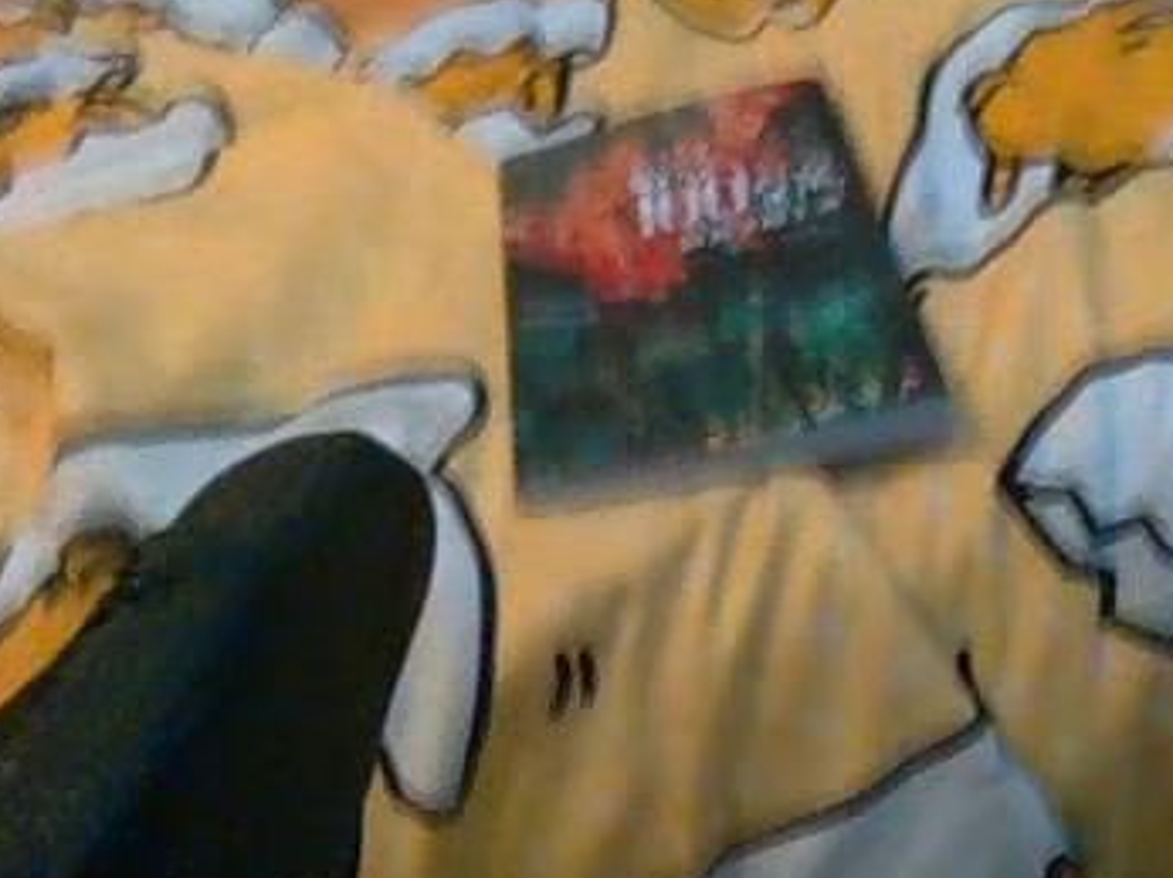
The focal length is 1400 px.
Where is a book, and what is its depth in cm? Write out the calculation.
Pixel: (710, 286)
Endpoints: (509, 310), (893, 264)
Size in the image = √((893 - 509)² + (310 - 264)²) = 387 px
Real size ≈ 13.7 cm
Depth = focal length · real size / size in the image = 1400 · 13.7 / 387 = 49.6 cm
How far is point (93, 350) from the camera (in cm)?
45.8
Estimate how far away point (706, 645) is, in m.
0.419
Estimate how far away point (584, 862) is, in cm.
42.6
